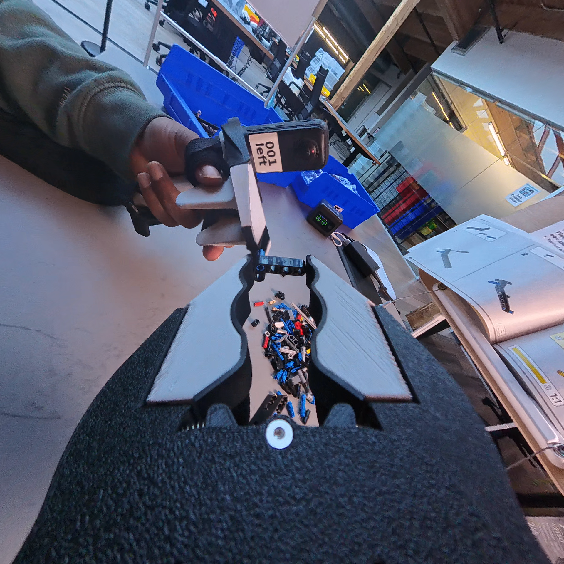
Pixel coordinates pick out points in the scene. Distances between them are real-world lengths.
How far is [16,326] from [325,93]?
594.0cm

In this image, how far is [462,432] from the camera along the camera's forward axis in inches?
2.20

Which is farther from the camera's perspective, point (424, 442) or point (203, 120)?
point (203, 120)

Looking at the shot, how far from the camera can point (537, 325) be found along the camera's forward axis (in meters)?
0.267

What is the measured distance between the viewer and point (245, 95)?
0.572 m

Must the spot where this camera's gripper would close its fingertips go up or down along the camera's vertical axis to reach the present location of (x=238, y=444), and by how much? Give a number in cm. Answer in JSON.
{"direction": "down", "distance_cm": 4.9}

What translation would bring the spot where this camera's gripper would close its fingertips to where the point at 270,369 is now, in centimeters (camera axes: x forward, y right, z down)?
(12.2, -1.4, 11.6)

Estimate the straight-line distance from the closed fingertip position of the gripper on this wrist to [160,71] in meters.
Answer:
0.536

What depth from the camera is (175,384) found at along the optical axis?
66mm

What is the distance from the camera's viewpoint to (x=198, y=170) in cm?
18.4

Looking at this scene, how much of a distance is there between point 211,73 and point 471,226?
1.901 feet

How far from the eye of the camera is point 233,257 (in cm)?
35.0

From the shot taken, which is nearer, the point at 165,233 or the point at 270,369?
the point at 270,369

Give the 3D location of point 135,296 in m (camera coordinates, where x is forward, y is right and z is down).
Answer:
(0.228, -0.141, 0.014)

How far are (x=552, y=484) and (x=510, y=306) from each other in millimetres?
3159

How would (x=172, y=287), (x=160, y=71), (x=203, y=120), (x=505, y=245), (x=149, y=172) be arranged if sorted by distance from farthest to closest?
1. (x=203, y=120)
2. (x=160, y=71)
3. (x=505, y=245)
4. (x=172, y=287)
5. (x=149, y=172)

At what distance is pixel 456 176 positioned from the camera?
3.959m

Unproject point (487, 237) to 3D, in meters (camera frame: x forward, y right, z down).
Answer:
(0.342, 0.297, -0.065)

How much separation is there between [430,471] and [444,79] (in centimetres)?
680.1

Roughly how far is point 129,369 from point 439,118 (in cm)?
619.4

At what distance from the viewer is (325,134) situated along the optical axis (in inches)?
9.02

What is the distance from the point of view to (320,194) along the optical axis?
646 mm

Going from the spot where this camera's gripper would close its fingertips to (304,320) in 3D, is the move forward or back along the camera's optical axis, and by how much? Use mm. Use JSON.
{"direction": "forward", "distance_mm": 210}

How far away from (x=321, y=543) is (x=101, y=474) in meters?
0.045

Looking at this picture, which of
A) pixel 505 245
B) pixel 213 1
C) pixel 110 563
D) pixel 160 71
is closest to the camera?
pixel 110 563

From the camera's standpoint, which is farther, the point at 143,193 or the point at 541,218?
the point at 541,218

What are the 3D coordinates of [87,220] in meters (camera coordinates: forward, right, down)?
(0.242, -0.199, -0.063)
